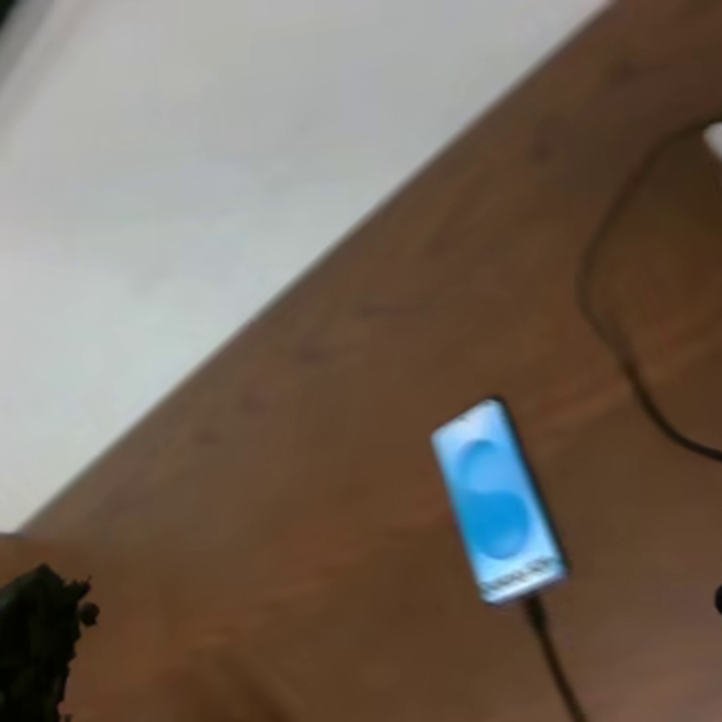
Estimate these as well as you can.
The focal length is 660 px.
What's the depth to the phone at 512,546? -> 51.2 centimeters
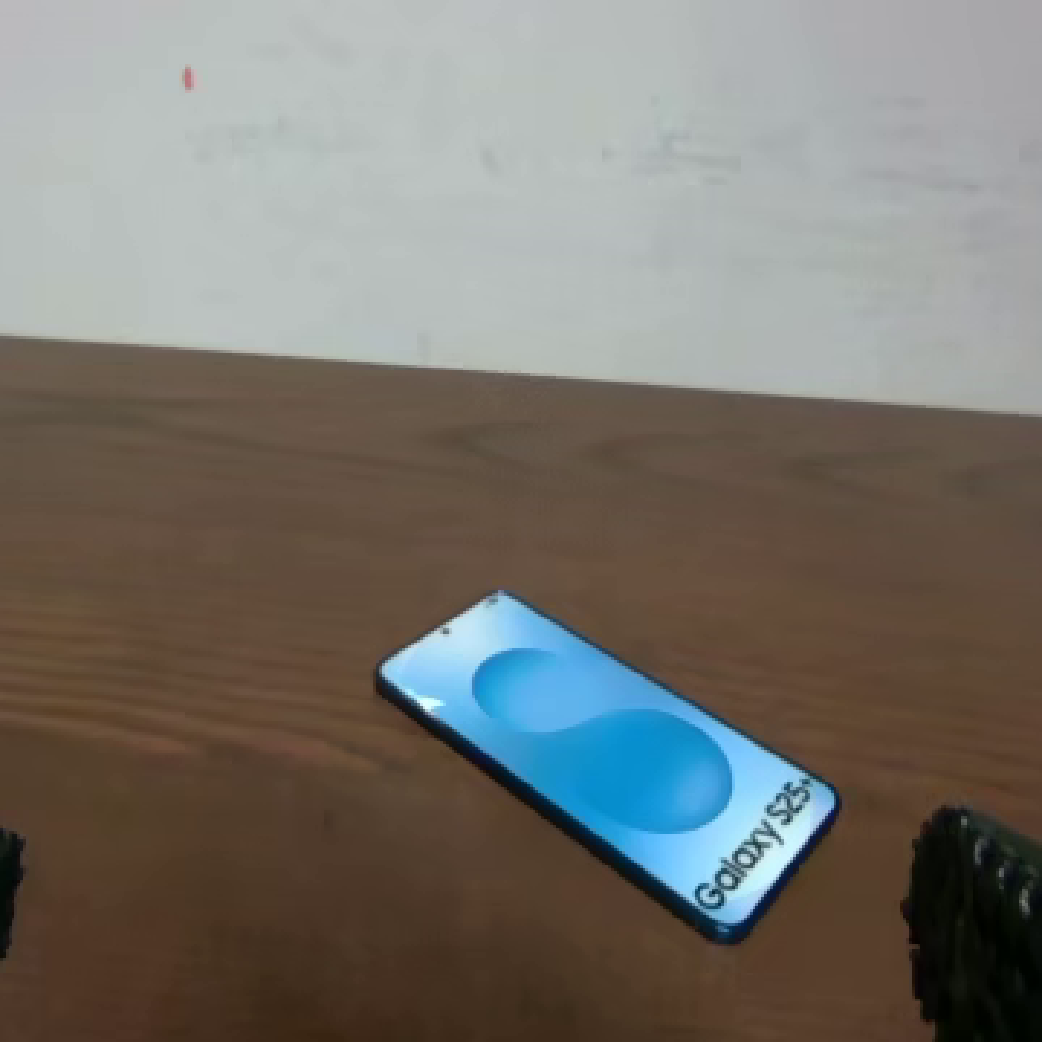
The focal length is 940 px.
What's the depth to the phone at 699,811? -> 30.4 centimeters
